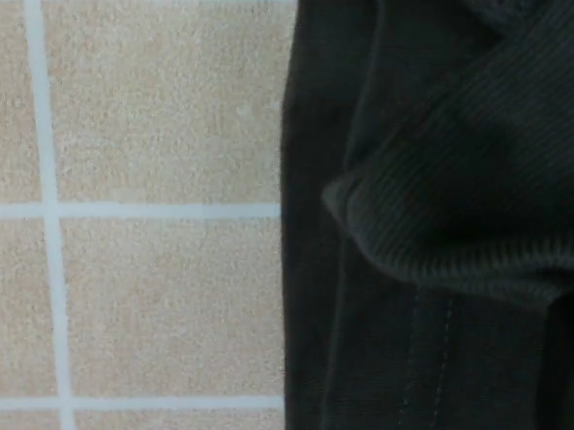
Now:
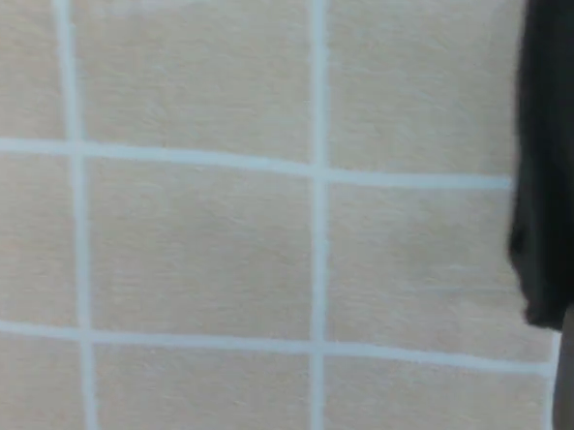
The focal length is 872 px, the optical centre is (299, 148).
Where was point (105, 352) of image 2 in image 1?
out of view
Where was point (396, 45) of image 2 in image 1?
out of view
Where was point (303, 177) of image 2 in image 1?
out of view
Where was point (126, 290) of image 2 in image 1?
out of view
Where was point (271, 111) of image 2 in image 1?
out of view
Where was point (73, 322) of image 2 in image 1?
out of view
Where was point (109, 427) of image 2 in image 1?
out of view
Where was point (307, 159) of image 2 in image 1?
out of view
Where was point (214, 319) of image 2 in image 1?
out of view
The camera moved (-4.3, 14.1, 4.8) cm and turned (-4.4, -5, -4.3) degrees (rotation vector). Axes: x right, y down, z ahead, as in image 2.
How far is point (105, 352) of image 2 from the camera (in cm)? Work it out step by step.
In image 1: out of view, so can't triangulate
Estimated depth ≈ 18.8 cm
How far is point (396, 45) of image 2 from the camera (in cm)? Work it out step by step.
In image 1: out of view, so can't triangulate
Estimated depth ≈ 15.9 cm
